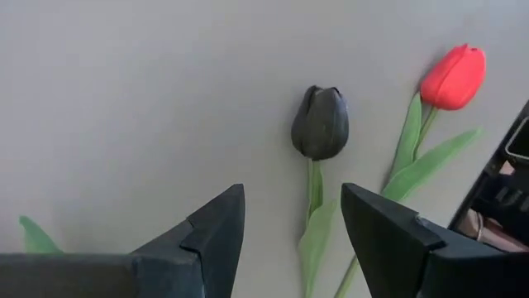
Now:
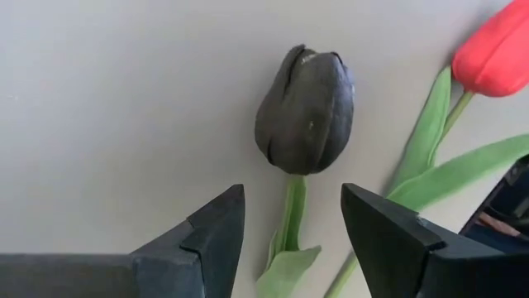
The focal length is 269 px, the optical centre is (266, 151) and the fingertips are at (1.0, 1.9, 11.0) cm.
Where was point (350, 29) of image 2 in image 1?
[347, 72]
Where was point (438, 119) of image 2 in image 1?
[415, 128]
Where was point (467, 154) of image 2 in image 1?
[433, 149]
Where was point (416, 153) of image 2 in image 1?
[404, 153]
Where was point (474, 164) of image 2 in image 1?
[438, 155]
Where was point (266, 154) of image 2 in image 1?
[298, 148]
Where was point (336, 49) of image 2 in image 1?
[336, 84]
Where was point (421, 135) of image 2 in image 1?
[406, 140]
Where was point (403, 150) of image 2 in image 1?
[395, 151]
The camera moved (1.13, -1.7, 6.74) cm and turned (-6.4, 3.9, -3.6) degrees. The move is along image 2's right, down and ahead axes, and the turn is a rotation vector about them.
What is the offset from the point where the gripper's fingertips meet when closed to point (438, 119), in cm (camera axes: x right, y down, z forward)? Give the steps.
In image 1: (415, 128)
Lens distortion: small
Without the rotation = (415, 128) rotated by (6.4, -3.9, 3.6) degrees = (396, 107)
Parallax in x = 396 − 438 = -42 px
Pixels from centre = 396 − 266 = 130 px
Depth = (focal length × move right − pixels from centre × move ahead) / parallax = (269 × 1.13 − 130 × 6.74) / (-42) = (303.97 − 876.2) / (-42) = -572.23 / (-42) = 13.6 cm
Right of the camera = (x − centre x) × depth / focal length = (438 − 266) × 13.6 / 269 = 8.7 cm
Down from the camera = (y − centre y) × depth / focal length = (119 − 151) × 13.6 / 269 = -1.6 cm
Offset = (right, down, depth) − fingertips = (8.7, -1.6, 13.6) − (1.0, 1.9, 11.0) = (7.7, -3.5, 2.6) cm
Between the fingers? no
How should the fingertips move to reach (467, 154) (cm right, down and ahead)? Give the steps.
In image 1: (433, 149)
Lens distortion: small
Without the rotation = (433, 149) rotated by (6.4, -3.9, 3.6) degrees = (410, 129)
Parallax in x = 410 − 467 = -57 px
Pixels from centre = 410 − 266 = 144 px
Depth = (focal length × move right − pixels from centre × move ahead) / parallax = (269 × 1.13 − 144 × 6.74) / (-57) = (303.97 − 970.56) / (-57) = -666.59 / (-57) = 11.7 cm
Right of the camera ≈ 8.9 cm
Down from the camera ≈ 0.1 cm
Offset = (right, down, depth) − fingertips = (8.9, 0.1, 11.7) − (1.0, 1.9, 11.0) = (7.9, -1.8, 0.7) cm
Between the fingers? no
